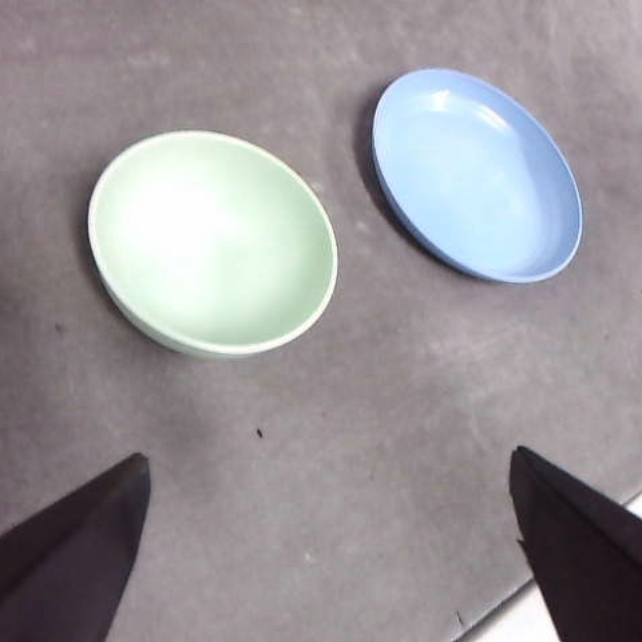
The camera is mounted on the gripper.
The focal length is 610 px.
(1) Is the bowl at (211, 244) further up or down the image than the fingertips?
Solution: Up.
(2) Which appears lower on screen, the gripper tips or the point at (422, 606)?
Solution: The point at (422, 606).
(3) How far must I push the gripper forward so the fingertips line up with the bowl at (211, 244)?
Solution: 26.9 cm.
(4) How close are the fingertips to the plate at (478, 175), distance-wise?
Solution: 44.5 cm.
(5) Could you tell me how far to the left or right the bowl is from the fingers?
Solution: Left: 7.7 cm.
